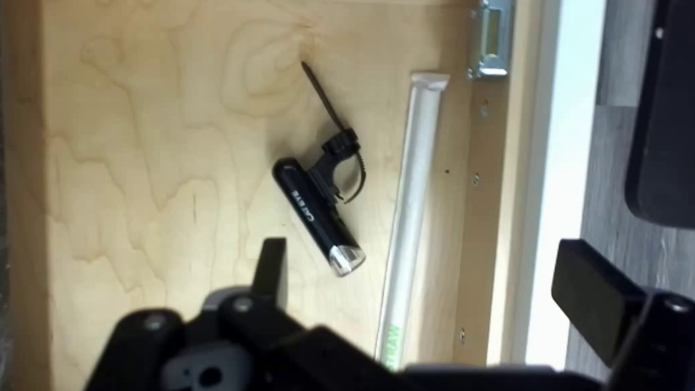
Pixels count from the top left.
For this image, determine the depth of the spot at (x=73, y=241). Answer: 35.8cm
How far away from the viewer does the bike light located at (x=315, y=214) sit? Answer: 31.3cm
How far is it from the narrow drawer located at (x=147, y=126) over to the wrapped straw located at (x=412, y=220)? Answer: 19.9cm
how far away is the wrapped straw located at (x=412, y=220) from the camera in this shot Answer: 34.0cm
